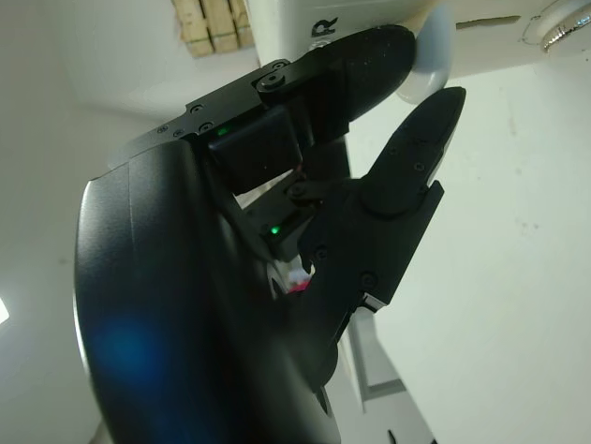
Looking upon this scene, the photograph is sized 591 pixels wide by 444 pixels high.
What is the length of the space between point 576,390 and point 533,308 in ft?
0.205

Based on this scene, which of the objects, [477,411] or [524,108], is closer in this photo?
[524,108]

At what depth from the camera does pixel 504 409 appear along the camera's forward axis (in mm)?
301

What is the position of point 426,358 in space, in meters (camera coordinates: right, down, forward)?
(0.221, 0.230, 0.479)

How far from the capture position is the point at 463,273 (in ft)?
1.028

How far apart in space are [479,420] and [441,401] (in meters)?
0.113

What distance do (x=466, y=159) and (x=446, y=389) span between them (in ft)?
1.201

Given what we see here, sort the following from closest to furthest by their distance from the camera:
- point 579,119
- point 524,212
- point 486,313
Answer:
point 579,119 → point 524,212 → point 486,313

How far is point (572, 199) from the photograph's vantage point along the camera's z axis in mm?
172

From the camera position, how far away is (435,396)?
48.7 cm

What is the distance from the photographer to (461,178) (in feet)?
0.892

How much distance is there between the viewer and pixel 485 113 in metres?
0.219

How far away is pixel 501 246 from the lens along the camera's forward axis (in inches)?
9.66

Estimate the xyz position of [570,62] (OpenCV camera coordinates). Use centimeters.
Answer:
(15.0, -8.7, 14.6)

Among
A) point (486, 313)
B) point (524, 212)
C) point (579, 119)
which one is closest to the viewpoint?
point (579, 119)

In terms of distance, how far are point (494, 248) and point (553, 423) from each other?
156 mm

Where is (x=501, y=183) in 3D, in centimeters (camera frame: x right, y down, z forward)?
(16.5, -3.1, 22.5)

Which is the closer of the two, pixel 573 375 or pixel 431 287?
pixel 573 375

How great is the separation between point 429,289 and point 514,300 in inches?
6.20

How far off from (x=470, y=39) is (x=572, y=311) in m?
0.201

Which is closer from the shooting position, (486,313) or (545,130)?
(545,130)

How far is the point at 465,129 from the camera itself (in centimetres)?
24.5

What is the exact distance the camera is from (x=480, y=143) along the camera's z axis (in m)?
0.235
